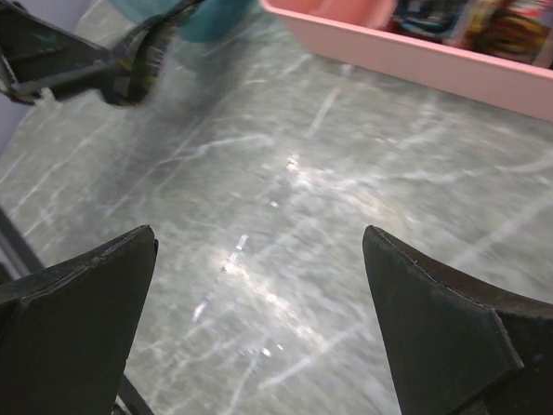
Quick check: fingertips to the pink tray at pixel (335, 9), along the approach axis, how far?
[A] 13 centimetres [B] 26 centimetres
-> B
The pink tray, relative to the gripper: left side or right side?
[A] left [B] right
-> B
